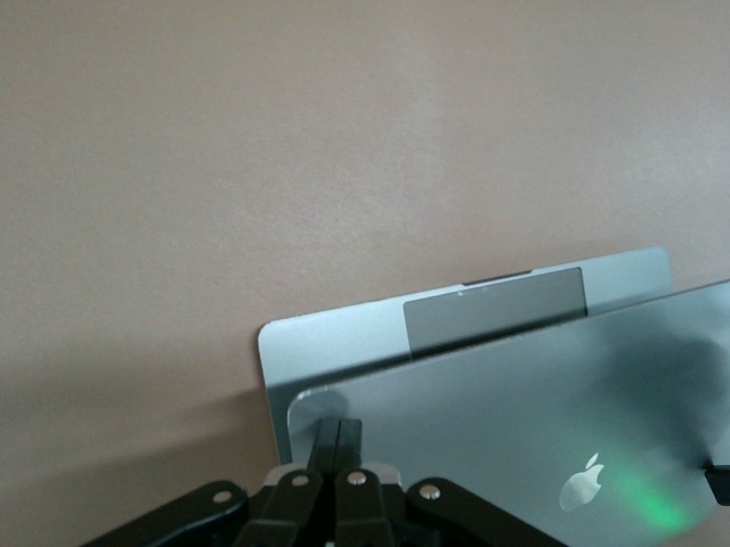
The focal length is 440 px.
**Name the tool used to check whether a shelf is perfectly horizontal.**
A spirit level

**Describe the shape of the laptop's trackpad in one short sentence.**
It is a rectangle with slightly rounded corners.

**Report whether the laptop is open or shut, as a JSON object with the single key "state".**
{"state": "open"}

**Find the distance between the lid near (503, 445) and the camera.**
23.5 cm

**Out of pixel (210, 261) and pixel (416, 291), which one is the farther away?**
pixel (416, 291)

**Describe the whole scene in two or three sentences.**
A silver-grey laptop with an Apple logo sits at an angle on a plain beige-brown surface. A black gripper with visible screws reaches in from the bottom of the view, and a green glow shows on the laptop near the logo. Soft shadows fall across the surface to the left.

